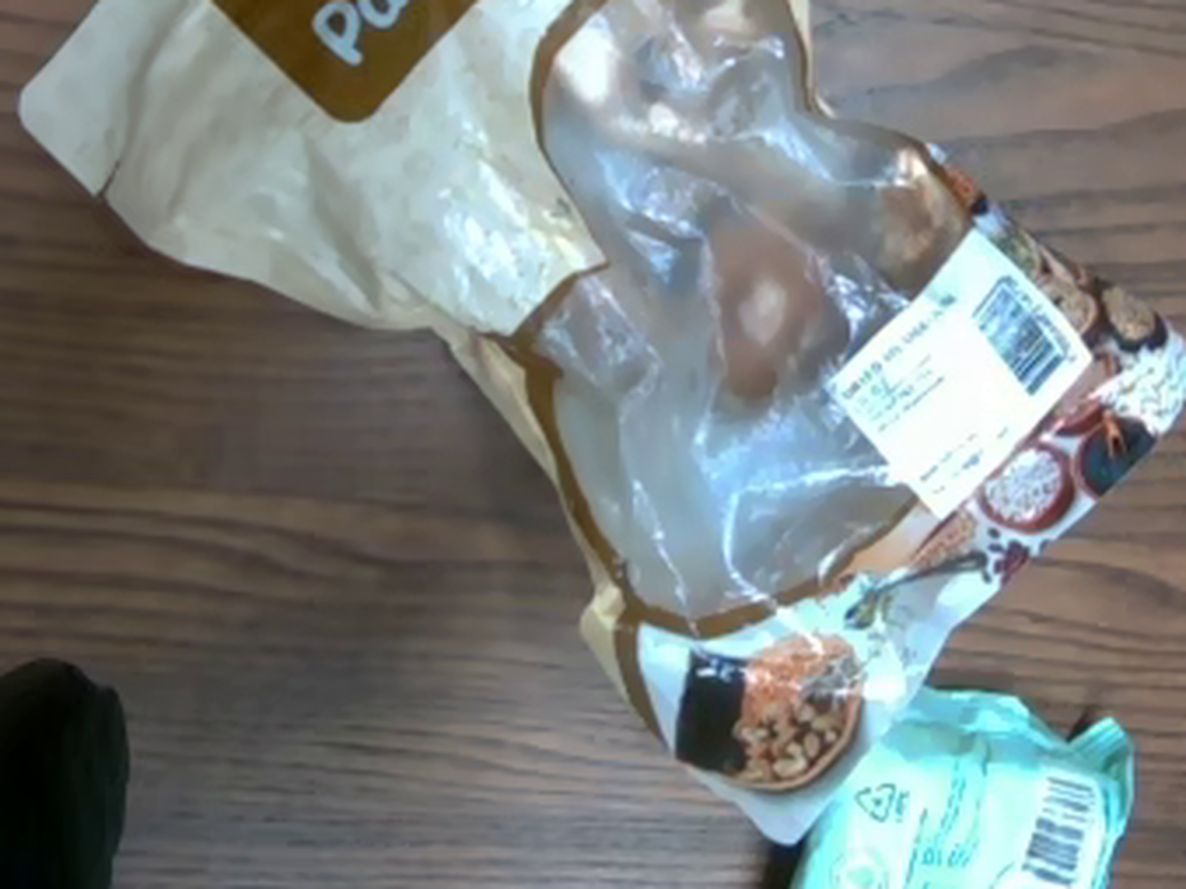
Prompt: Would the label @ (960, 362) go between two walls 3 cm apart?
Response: No.

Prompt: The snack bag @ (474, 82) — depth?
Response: 20.2 cm from the camera.

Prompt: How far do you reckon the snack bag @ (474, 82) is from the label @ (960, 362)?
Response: My estimate is 11.1 cm.

